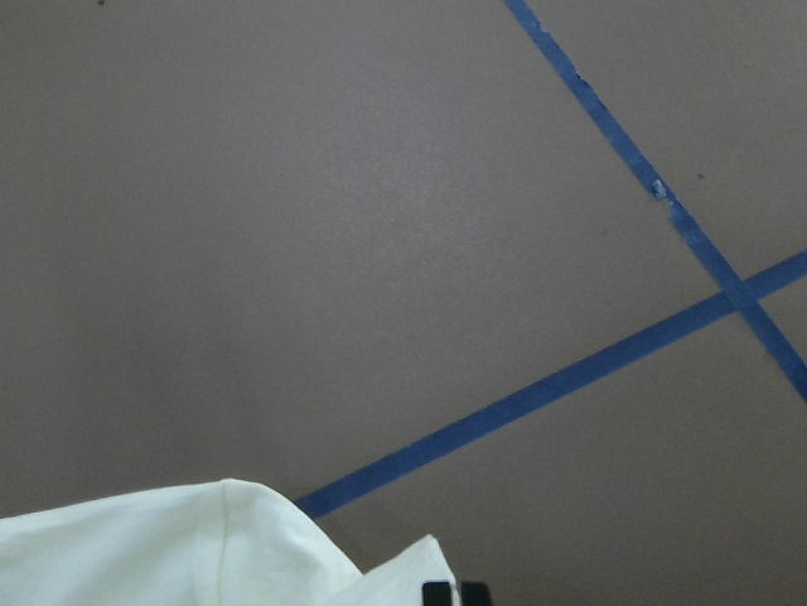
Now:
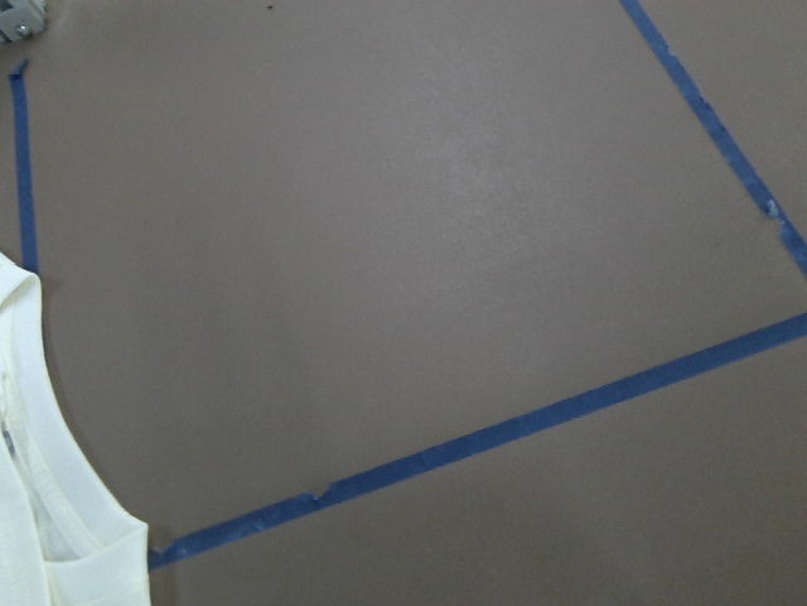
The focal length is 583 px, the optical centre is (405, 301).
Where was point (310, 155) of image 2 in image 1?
[150, 166]
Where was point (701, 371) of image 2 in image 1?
[598, 376]
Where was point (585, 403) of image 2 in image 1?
[474, 425]
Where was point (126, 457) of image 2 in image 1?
out of view
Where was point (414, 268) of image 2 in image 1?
[273, 286]
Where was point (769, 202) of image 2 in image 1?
[656, 182]
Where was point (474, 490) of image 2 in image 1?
[352, 544]
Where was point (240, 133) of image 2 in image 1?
[67, 146]
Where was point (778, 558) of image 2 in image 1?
[697, 584]
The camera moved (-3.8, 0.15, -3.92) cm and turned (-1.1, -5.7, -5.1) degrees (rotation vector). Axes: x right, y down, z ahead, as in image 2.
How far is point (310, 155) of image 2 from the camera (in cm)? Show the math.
In image 1: (150, 166)
Lens distortion: small
Corrected for the turn = (150, 166) rotated by (1.1, 5.7, 5.1) degrees = (228, 140)
Disparity in x = 228 - 310 = -82 px
Pixels from centre = 228 - 405 = -177 px
Depth = (focal length × move right - pixels from centre × move ahead) / disparity = (583 × (-3.8) - (-177) × (-3.92)) / (-82) = (-2215.4 - 693.84) / (-82) = -2909.24 / (-82) = 35.5 cm
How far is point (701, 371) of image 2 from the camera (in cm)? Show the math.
In image 1: (598, 376)
Lens distortion: small
Corrected for the turn = (598, 376) rotated by (1.1, 5.7, 5.1) degrees = (657, 387)
Disparity in x = 657 - 701 = -44 px
Pixels from centre = 657 - 405 = 252 px
Depth = (focal length × move right - pixels from centre × move ahead) / disparity = (583 × (-3.8) - 252 × (-3.92)) / (-44) = (-2215.4 - (-987.84)) / (-44) = -1227.56 / (-44) = 27.9 cm
